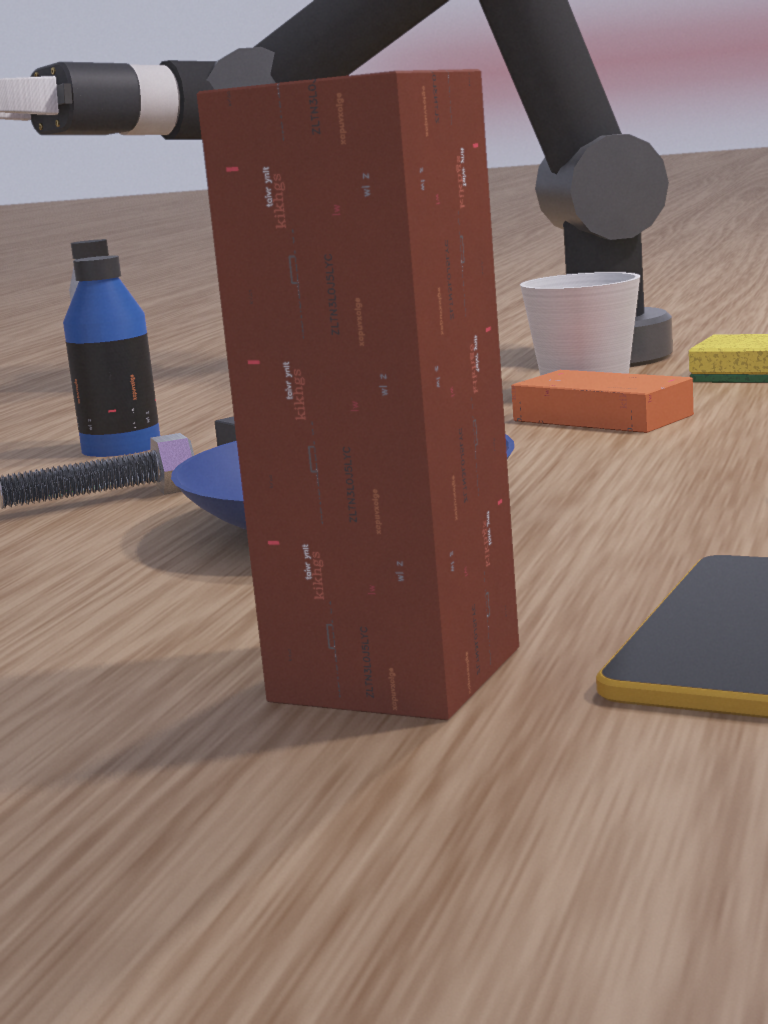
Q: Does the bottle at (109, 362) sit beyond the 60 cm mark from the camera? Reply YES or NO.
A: YES
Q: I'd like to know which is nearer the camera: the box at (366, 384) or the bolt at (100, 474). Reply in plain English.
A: Closer: the box
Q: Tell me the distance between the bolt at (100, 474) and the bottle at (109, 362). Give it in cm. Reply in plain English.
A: Looks like 14.0 cm.
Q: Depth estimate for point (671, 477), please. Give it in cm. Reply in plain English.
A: It's roughly 79.3 cm from the lens.
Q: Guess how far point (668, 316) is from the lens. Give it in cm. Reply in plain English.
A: 114.7 cm or so.
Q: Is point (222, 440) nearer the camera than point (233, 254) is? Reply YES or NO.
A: NO
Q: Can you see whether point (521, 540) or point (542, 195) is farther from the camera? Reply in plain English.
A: That's point (542, 195).
